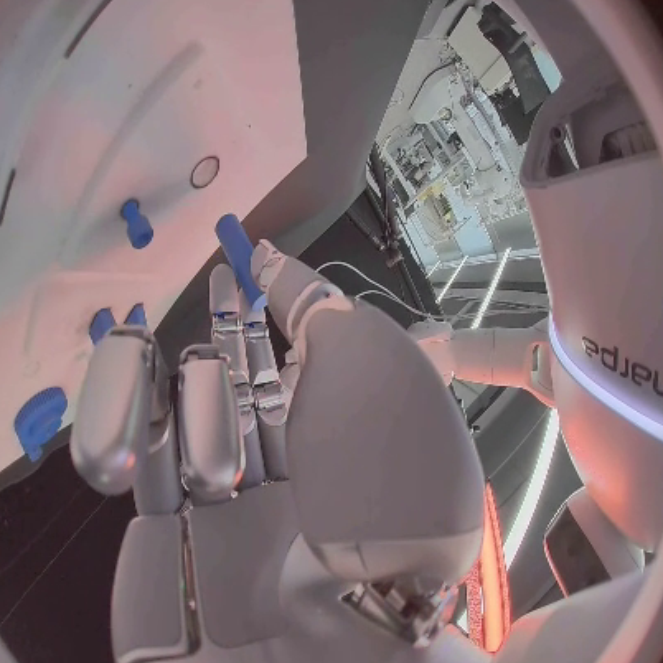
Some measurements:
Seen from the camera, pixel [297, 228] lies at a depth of 40.9cm.
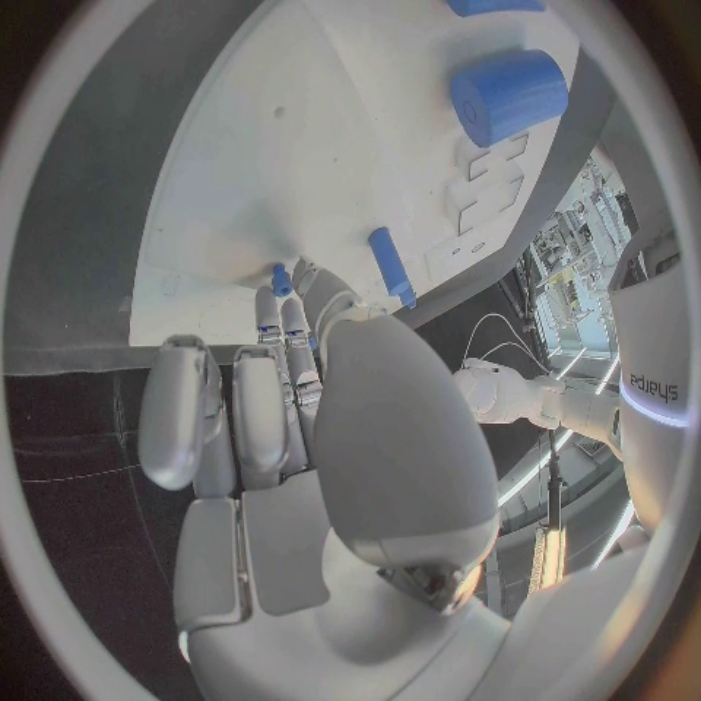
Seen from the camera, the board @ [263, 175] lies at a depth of 7.8cm.
